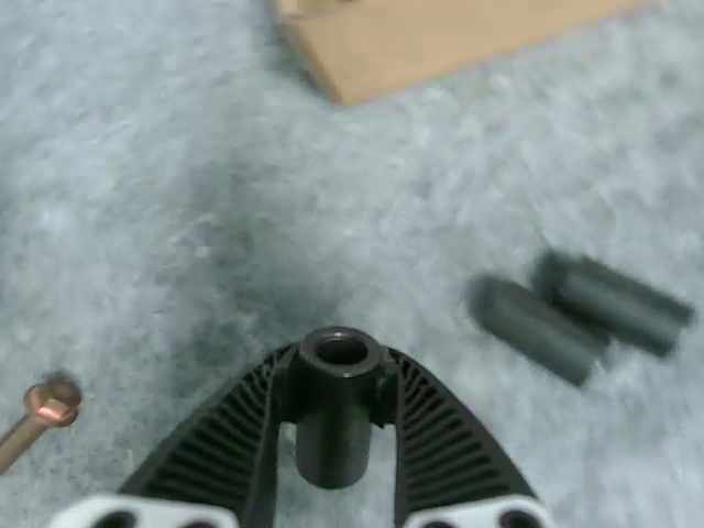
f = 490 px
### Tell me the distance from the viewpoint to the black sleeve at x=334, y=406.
11.2 centimeters

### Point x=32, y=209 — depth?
23.1 centimeters

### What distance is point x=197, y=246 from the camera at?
20.1 centimeters

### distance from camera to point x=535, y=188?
17.0 centimeters

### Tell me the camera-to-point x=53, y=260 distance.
22.0 centimeters

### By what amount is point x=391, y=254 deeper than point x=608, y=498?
3.5 centimeters

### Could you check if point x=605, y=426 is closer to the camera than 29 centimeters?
Yep

